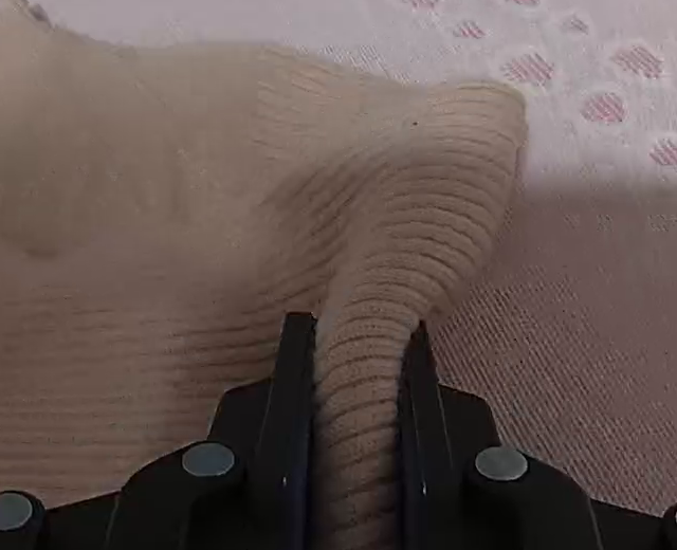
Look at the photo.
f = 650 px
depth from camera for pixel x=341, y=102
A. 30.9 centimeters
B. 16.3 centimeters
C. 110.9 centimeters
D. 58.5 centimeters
B
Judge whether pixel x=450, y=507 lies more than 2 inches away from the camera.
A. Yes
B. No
A
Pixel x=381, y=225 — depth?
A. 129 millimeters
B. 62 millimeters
A
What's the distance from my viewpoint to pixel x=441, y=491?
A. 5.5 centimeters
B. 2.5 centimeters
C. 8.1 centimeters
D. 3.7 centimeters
C
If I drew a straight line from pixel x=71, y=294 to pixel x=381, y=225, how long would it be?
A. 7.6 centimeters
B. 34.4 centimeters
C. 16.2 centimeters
A
